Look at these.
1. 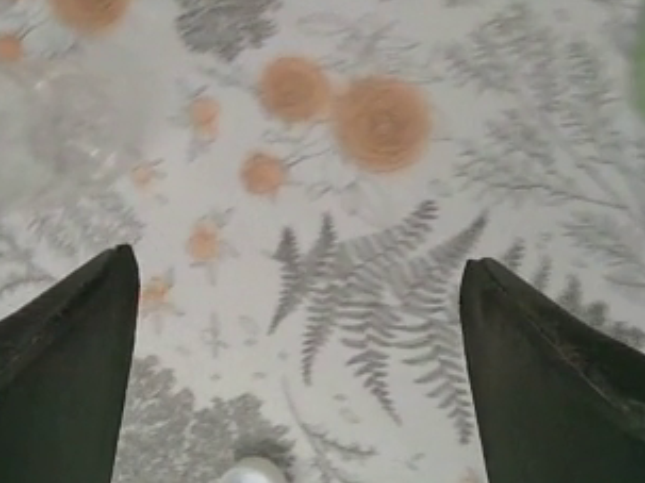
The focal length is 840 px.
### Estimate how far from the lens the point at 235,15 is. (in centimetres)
Maybe 35.5 cm.

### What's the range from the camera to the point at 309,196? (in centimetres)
About 36.3 cm from the camera.

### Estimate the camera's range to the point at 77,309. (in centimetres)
The point at 77,309 sits about 11.4 cm away.

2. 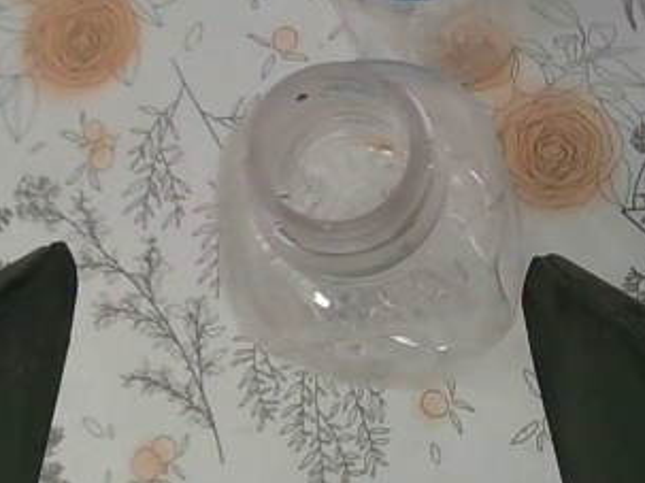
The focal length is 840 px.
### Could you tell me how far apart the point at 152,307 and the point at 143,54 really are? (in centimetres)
Close to 9.2 cm.

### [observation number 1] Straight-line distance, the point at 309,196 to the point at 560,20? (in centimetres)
approx 12.6 cm

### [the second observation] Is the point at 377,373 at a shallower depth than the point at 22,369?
nope

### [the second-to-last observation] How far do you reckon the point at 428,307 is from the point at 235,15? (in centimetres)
Around 15.0 cm, point to point.

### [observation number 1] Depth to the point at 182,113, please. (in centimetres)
Around 37.0 cm.

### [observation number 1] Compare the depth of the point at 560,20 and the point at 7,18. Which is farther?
The point at 7,18 is further.

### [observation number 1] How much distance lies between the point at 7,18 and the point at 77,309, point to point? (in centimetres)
Roughly 31.4 cm in a straight line.

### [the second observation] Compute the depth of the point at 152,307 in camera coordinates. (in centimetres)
28.3 cm, roughly.

